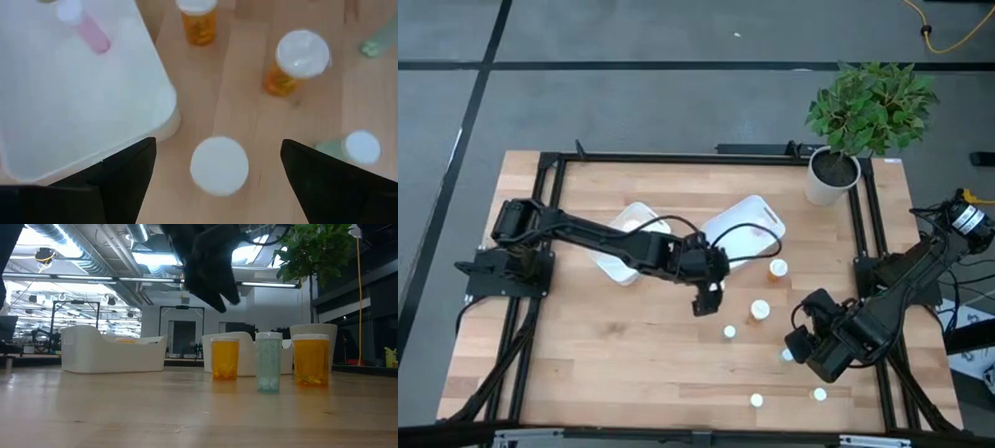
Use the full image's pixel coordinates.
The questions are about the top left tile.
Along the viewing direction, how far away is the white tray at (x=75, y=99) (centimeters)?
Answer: It's roughly 24.2 centimeters from the lens.
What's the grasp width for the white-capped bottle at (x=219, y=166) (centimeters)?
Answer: roughly 4.4 centimeters
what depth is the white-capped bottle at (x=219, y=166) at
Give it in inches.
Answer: That's 6.1 inches.
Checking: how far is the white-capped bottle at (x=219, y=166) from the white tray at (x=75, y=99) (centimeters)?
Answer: ~19.6 centimeters
